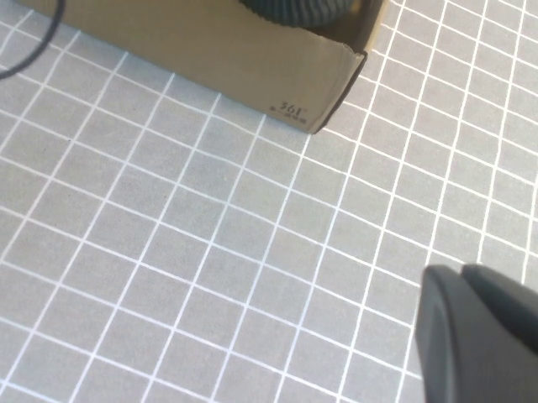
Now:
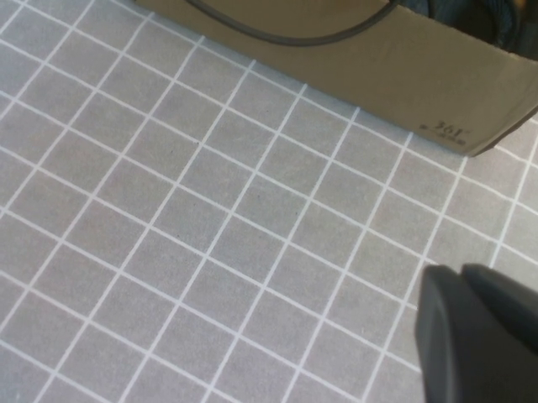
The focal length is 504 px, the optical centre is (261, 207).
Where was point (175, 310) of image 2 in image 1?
[56, 291]
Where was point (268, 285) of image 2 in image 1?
[143, 261]
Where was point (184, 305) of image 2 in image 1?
[64, 285]
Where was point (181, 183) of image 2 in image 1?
[55, 177]
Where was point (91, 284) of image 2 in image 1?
out of view
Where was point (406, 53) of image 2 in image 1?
[242, 54]
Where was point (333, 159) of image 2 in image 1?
[196, 149]
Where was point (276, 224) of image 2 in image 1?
[147, 207]
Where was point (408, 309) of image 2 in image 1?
[267, 268]
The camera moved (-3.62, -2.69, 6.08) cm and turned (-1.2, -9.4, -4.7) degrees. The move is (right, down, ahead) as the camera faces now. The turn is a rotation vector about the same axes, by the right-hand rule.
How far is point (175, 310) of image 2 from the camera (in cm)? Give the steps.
Same point in image 1: (56, 291)
Lens distortion: small
With the camera's turn undone = (56, 291) rotated by (1.2, 9.4, 4.7) degrees = (142, 263)
Disparity in y = 263 − 310 = -47 px
Pixels from centre = 263 − 207 = 56 px
Depth = (focal length × move down − pixels from centre × move ahead) / disparity = (504 × (-2.69) − 56 × 6.08) / (-47) = (-1355.76 − 340.48) / (-47) = -1696.24 / (-47) = 36.1 cm
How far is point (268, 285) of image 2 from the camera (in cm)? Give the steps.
Same point in image 1: (143, 261)
Lens distortion: small
With the camera's turn undone = (143, 261) rotated by (1.2, 9.4, 4.7) degrees = (224, 243)
Disparity in x = 224 − 268 = -44 px
Pixels from centre = 224 − 261 = -37 px
Depth = (focal length × move right − pixels from centre × move ahead) / disparity = (504 × (-3.62) − (-37) × 6.08) / (-44) = (-1824.48 − (-224.96)) / (-44) = -1599.52 / (-44) = 36.4 cm
